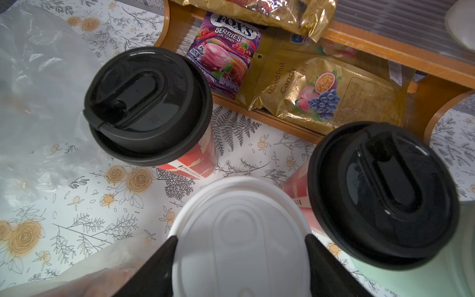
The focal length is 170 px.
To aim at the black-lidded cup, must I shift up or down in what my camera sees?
Up.

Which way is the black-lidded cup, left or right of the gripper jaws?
Left.

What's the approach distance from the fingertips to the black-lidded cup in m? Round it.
0.05 m.

